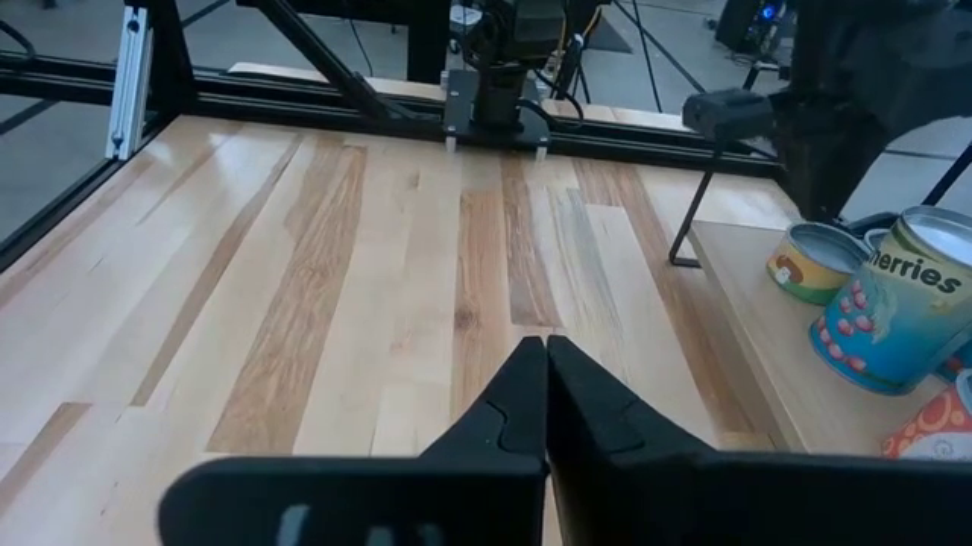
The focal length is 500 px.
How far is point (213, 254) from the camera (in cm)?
40.5
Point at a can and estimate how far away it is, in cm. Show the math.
Position in the image: (817, 257)
Edges: (788, 292), (838, 229)
Apparent size = √((838 − 788)² + (292 − 229)²) = 80 px
Real size ≈ 6.4 cm
Distance from the camera = focal length × real size / apparent size = 500 × 6.4 / 80 = 40.0 cm
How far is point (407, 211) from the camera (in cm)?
48.7
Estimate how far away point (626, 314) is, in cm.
41.1
